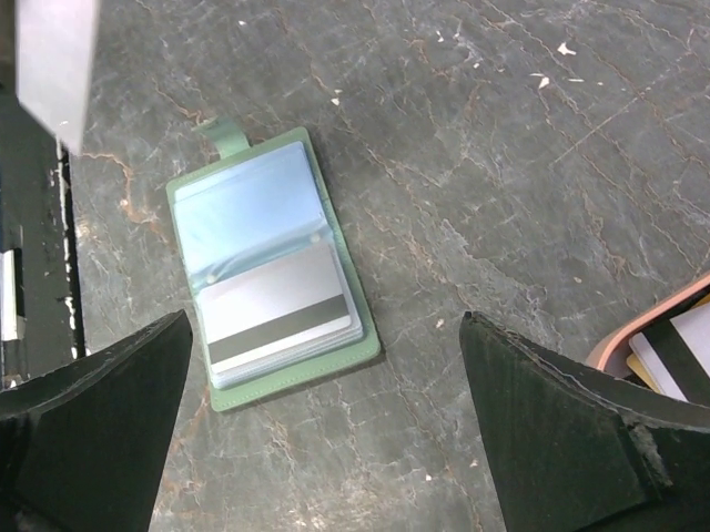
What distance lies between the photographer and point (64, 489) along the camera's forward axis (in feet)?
0.250

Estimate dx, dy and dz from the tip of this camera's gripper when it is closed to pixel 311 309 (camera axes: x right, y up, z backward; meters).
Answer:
(-0.015, -0.007, -0.119)

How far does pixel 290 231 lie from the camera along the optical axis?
11.33 inches

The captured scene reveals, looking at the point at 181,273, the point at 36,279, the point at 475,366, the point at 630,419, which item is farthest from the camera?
the point at 36,279

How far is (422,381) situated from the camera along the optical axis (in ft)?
0.850

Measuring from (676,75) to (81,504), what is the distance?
33.6 centimetres

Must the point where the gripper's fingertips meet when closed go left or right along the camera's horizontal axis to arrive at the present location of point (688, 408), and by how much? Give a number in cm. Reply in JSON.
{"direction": "right", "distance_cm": 6.4}

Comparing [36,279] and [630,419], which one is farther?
[36,279]

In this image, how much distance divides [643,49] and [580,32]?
0.036m

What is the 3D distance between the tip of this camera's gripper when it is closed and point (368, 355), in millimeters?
121

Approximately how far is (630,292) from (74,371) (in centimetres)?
25.2

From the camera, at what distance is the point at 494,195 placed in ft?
0.917

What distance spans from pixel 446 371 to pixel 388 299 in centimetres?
5.1

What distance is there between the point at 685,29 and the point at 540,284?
0.173 metres

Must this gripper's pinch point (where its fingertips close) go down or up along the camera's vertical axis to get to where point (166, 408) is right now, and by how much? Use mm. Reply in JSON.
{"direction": "down", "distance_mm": 21}

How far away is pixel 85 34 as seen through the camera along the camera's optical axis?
0.405 ft

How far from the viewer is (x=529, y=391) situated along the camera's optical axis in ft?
0.332

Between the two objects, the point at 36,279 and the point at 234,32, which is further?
the point at 234,32

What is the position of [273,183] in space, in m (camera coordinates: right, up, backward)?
(-0.052, 0.052, -0.300)

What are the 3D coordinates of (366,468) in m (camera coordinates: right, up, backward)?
(0.006, -0.107, -0.252)

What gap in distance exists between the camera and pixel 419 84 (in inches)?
12.22

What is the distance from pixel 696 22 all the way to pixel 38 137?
45.7 centimetres

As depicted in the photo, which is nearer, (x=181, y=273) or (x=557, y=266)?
(x=557, y=266)

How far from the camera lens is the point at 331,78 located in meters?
0.326

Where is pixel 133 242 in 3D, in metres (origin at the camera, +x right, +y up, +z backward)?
(-0.153, 0.016, -0.323)

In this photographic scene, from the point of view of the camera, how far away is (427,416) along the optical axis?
254 mm

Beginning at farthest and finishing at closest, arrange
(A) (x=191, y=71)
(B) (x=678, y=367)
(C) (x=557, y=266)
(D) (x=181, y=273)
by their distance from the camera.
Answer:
(A) (x=191, y=71) → (D) (x=181, y=273) → (C) (x=557, y=266) → (B) (x=678, y=367)
